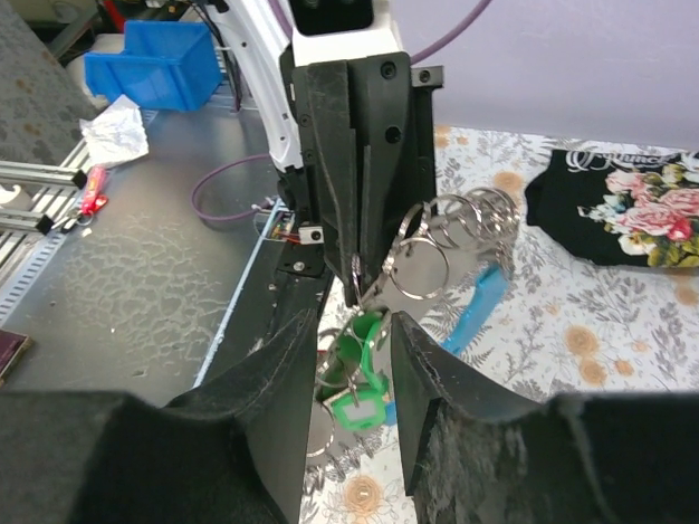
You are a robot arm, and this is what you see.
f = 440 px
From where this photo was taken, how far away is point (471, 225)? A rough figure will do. about 0.18m
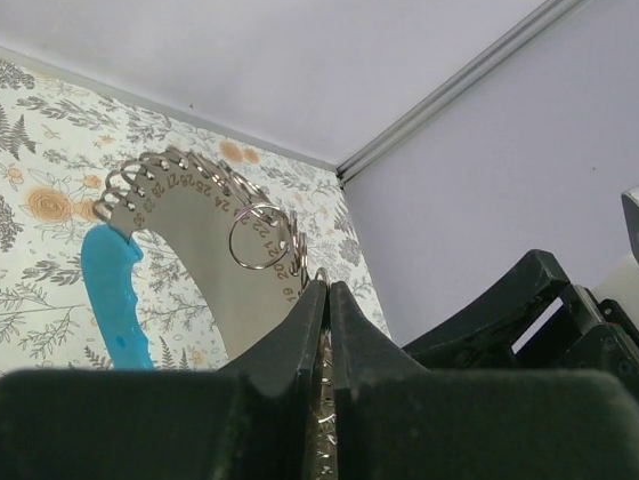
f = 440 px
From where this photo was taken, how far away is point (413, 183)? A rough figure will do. about 0.84m
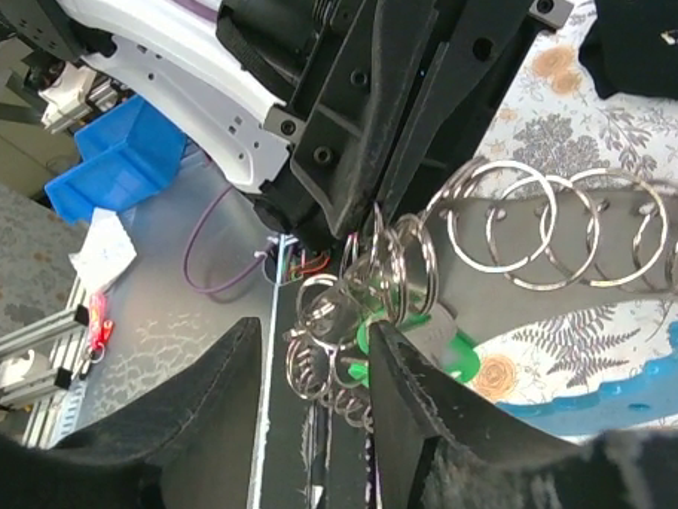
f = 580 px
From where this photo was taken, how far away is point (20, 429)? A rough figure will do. about 0.88m
